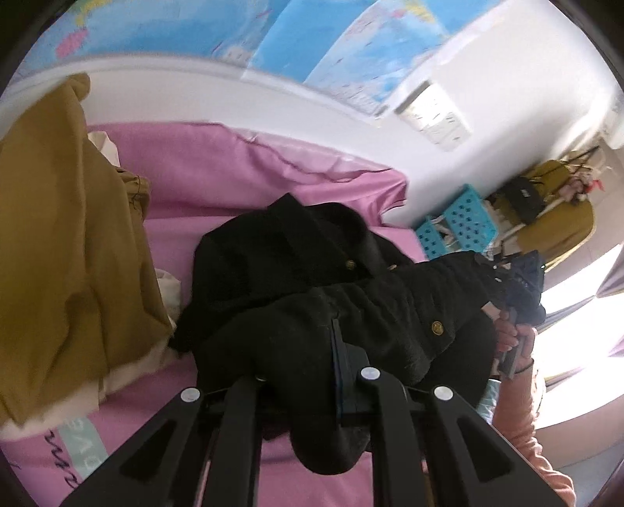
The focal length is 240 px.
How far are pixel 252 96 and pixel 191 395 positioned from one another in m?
0.316

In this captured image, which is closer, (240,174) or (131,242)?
(131,242)

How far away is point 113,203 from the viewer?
0.113 metres

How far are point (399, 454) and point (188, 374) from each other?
213 millimetres

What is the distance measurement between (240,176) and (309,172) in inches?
4.67

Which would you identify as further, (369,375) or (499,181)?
(499,181)

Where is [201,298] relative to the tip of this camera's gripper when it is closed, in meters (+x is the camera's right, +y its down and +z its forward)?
(-0.097, -0.006, 0.064)

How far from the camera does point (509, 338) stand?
303 mm

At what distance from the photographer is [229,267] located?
0.773 feet

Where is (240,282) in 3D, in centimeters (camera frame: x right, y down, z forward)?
(-7.1, 1.6, 22.9)

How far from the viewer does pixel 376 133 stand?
1.259ft

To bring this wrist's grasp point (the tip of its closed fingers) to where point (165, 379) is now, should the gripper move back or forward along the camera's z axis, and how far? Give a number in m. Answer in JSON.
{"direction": "forward", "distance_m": 0.045}

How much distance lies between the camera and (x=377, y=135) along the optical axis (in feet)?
1.281

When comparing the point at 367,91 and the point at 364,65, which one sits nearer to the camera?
the point at 364,65

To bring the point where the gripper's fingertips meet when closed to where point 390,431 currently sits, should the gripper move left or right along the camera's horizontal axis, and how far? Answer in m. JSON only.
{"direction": "right", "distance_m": 0.021}

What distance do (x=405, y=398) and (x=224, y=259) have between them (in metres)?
0.220

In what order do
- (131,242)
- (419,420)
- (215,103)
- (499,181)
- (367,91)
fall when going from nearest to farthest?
(419,420), (131,242), (215,103), (367,91), (499,181)

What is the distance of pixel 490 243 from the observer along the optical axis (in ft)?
2.327

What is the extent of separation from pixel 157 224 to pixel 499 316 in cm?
50.4

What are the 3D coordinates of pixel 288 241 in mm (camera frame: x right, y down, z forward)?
(-28, -31, 282)

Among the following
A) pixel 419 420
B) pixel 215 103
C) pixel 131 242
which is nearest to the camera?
pixel 419 420

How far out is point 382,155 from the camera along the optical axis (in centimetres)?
45.6

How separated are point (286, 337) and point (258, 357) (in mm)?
15

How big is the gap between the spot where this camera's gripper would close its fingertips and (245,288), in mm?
117

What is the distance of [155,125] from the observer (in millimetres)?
208

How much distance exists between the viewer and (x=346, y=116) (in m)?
0.326

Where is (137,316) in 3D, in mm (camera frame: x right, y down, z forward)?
(-105, 30, 114)
